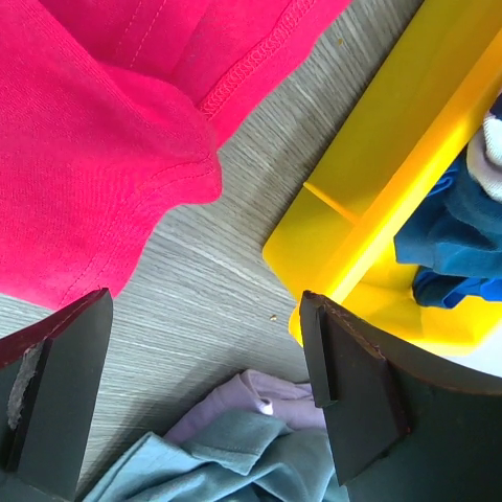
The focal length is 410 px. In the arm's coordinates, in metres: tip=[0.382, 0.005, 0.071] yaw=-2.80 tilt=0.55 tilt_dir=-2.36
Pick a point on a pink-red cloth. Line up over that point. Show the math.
Pink-red cloth: at (47, 126)
Spot straight below the gripper: (155, 231)
Gap right in the image ≈ -0.035 m
Gap up in the image ≈ 0.055 m
Image right, in the arm's axes = (cos(yaw), sin(yaw)) = (cos(-2.80), sin(-2.80)) = (-0.942, -0.335)
Image up, in the arm's axes = (-sin(yaw), cos(yaw)) = (0.335, -0.942)
Move = gap right × image right + gap up × image up = -0.035 × (-0.942, -0.335) + 0.055 × (0.335, -0.942) = (0.051, -0.040) m
Target = tip + move = (0.382, 0.005) + (0.051, -0.040) = (0.433, -0.035) m
Length of the move = √(0.051² + (-0.040)²) = 0.065 m
Lined up before the move (within 0.02 m)? 0.065 ≥ 0.02, so no
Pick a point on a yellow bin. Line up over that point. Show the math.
Yellow bin: at (426, 101)
Spot straight below the gripper: (155, 231)
Gap right in the image ≈ 0.109 m
Gap up in the image ≈ 0.053 m
Image right, in the arm's axes = (cos(yaw), sin(yaw)) = (cos(-2.80), sin(-2.80)) = (-0.942, -0.335)
Image up, in the arm's axes = (-sin(yaw), cos(yaw)) = (0.335, -0.942)
Move = gap right × image right + gap up × image up = 0.109 × (-0.942, -0.335) + 0.053 × (0.335, -0.942) = (-0.085, -0.086) m
Target = tip + move = (0.382, 0.005) + (-0.085, -0.086) = (0.297, -0.081) m
Length of the move = √((-0.085)² + (-0.086)²) = 0.121 m
Lined up before the move (within 0.02 m)? 0.121 ≥ 0.02, so no
